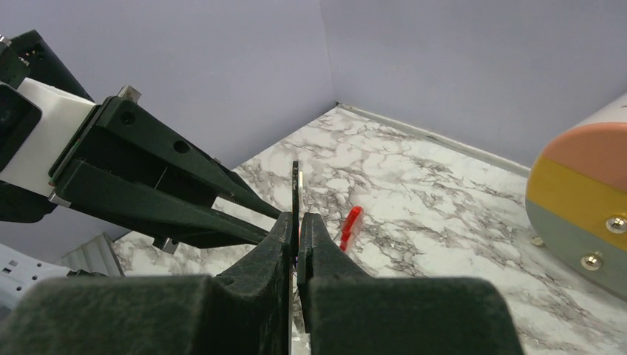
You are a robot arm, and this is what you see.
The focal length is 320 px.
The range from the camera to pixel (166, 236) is 21.2cm.
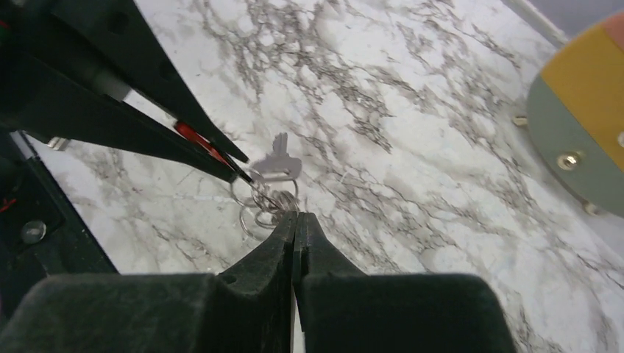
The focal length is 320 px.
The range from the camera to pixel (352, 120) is 45.9cm.
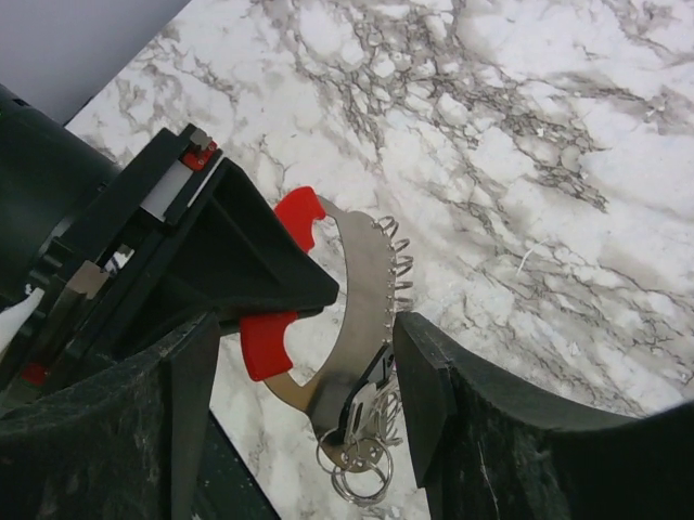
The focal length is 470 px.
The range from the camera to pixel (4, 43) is 53.7cm.
